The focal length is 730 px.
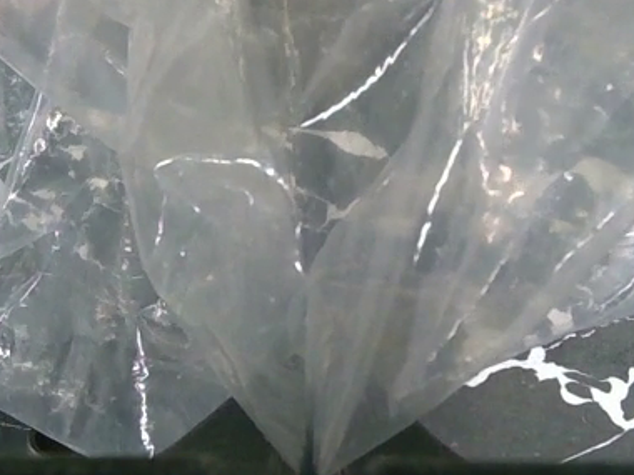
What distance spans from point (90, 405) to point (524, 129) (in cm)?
12.1

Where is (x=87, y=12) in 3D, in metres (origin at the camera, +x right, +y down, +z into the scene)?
(-0.047, -0.046, 0.147)

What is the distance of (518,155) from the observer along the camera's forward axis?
13.7cm

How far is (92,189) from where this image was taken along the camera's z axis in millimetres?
158

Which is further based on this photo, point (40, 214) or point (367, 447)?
point (40, 214)

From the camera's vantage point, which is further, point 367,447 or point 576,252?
point 576,252

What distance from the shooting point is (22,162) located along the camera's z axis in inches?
6.23

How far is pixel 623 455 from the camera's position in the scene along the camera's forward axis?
0.162 meters

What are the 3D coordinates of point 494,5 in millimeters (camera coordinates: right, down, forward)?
(33, -42, 132)

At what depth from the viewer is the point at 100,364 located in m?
0.174

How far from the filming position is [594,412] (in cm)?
16.0

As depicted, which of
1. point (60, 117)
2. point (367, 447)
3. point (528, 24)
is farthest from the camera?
point (60, 117)

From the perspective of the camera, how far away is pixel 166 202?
6.14 inches

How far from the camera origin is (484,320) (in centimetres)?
14.9

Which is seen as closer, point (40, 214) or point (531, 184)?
point (531, 184)

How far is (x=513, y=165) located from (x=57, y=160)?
0.313 feet

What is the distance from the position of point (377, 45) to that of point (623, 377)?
0.088 metres

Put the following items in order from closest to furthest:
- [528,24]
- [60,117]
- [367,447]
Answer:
1. [367,447]
2. [528,24]
3. [60,117]

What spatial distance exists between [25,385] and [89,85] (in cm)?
7.8

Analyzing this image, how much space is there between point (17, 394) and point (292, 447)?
0.122m

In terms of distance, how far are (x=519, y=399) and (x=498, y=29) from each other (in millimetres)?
82

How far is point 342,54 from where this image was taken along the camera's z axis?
140 mm

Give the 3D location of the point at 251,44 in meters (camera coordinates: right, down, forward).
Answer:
(-0.013, -0.038, 0.143)
